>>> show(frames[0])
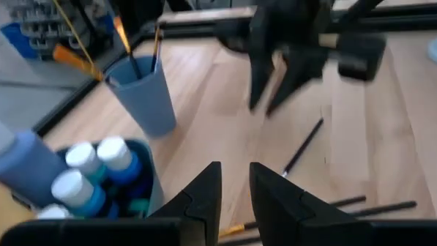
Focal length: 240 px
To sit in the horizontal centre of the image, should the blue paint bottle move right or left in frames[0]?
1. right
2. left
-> 1.
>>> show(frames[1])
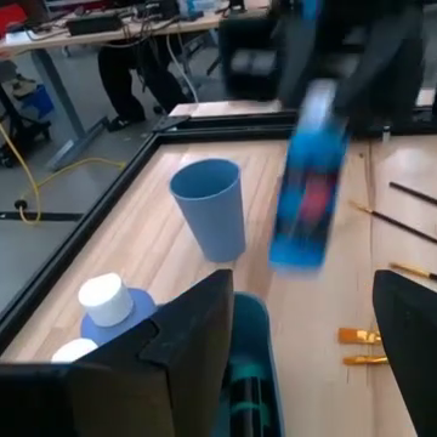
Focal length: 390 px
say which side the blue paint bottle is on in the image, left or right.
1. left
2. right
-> 2.
